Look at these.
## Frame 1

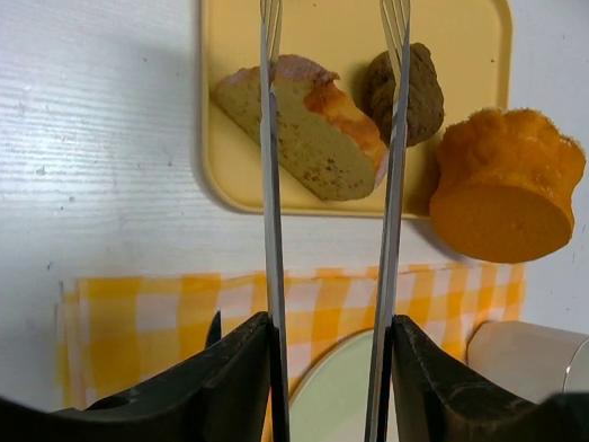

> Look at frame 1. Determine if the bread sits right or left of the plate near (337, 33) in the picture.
right
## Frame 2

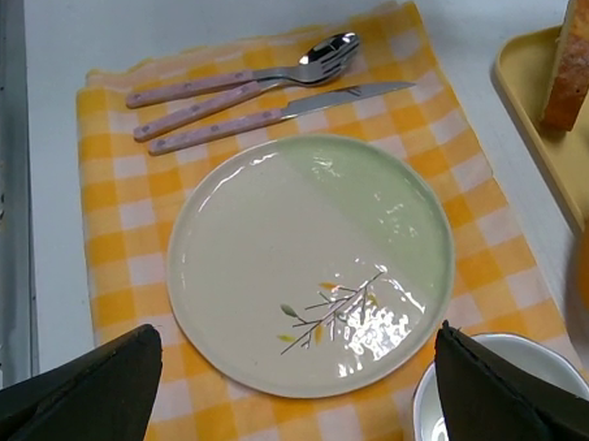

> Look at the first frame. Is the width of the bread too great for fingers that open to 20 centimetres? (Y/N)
N
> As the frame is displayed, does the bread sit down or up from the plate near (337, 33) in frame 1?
down
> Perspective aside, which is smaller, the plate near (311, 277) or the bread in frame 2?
the bread
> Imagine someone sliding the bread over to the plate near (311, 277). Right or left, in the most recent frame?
left
